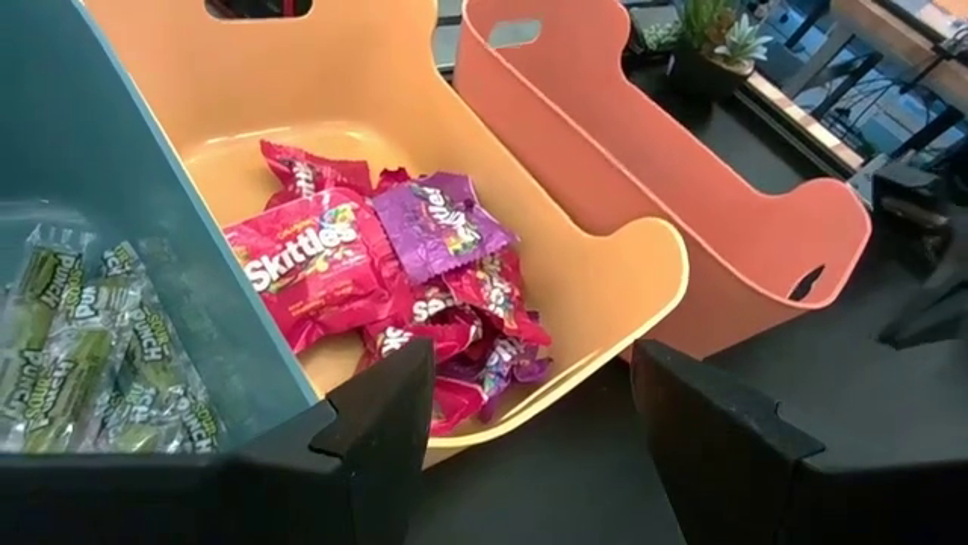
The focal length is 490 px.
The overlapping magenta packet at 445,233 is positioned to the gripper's left.
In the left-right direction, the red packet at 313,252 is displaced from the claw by 99 mm to the left.
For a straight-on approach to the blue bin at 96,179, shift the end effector 194 mm to the left and 21 mm up.
